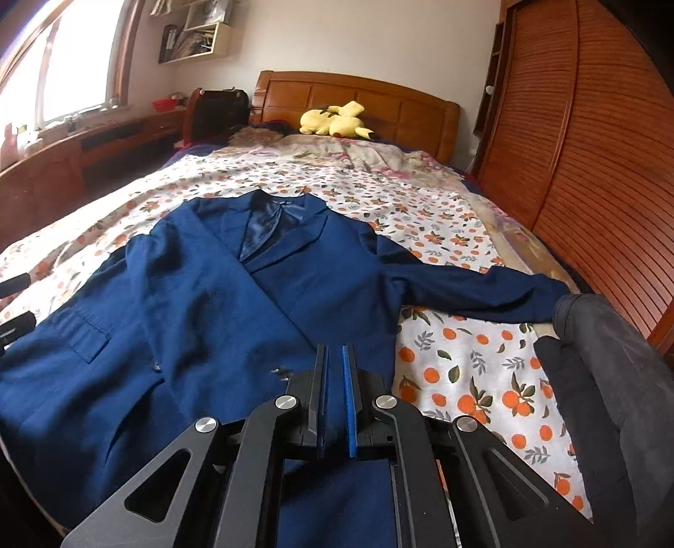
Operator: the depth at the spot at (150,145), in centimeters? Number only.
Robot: 113.6
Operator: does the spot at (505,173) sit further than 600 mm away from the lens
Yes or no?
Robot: yes
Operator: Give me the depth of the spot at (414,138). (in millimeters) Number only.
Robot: 1533
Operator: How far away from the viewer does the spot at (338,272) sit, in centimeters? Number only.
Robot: 36.3
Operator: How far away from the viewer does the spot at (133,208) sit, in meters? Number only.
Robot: 0.476
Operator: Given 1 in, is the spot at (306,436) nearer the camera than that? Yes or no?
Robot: no
